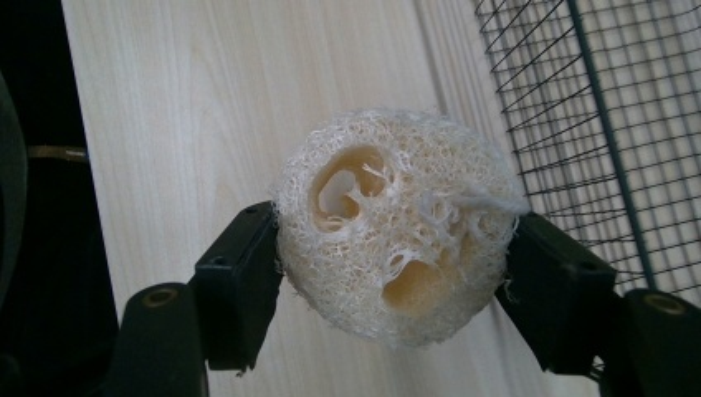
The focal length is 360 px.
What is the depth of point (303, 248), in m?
0.080
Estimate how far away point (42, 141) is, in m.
0.304
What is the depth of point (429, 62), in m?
0.222
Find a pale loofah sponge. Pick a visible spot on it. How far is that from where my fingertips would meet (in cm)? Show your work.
Where the fingertips would meet: at (378, 226), depth ≈ 11.2 cm
Pale loofah sponge: at (400, 202), depth ≈ 7.4 cm
Forward = object depth - fingertip depth = 7.4 - 11.2 = -3.8 cm
Right of the fingertips ≈ 0.2 cm
Down from the fingertips ≈ -0.8 cm
Total distance = sqrt(forward^2 + right^2 + down^2) = sqrt((-3.8)^2 + 0.2^2 + (-0.8)^2) = 3.9 cm
